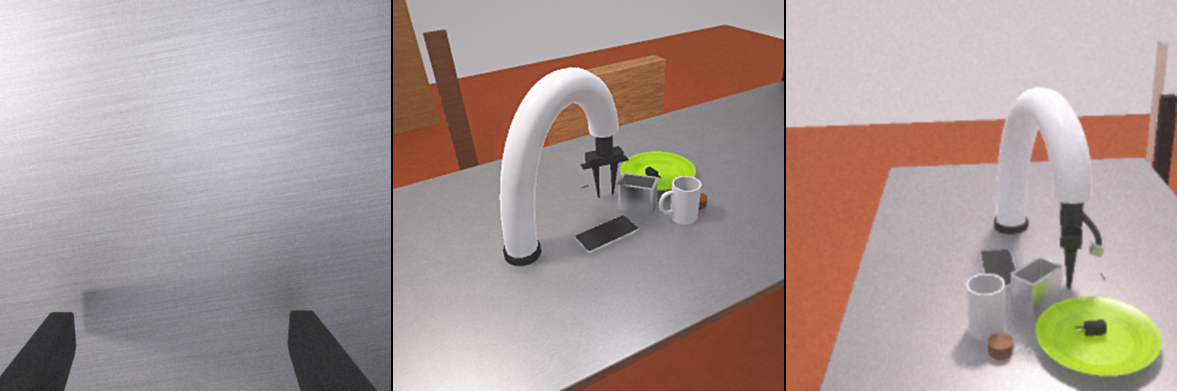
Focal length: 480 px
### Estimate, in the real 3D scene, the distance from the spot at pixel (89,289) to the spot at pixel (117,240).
1.1 centimetres

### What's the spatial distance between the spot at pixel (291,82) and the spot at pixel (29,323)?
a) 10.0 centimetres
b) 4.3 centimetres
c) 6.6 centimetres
c

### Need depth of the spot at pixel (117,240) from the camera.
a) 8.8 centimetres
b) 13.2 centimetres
a

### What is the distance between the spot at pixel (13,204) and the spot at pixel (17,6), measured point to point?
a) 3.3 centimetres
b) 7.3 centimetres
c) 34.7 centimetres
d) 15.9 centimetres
a

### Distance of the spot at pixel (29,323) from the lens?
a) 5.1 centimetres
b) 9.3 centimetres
b

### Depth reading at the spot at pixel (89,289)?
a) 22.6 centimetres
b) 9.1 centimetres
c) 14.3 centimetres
b

